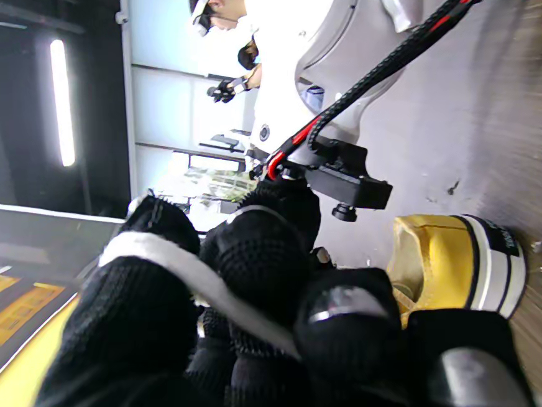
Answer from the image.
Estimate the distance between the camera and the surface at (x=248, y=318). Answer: 3.8 inches
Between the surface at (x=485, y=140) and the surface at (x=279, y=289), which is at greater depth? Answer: the surface at (x=485, y=140)
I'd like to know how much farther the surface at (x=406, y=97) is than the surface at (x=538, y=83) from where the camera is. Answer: 7.3 inches
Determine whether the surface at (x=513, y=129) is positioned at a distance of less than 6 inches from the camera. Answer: no
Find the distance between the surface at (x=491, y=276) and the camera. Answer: 6.7 inches
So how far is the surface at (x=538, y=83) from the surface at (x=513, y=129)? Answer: 1.1 inches
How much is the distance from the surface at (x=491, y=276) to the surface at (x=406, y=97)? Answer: 10.2 inches
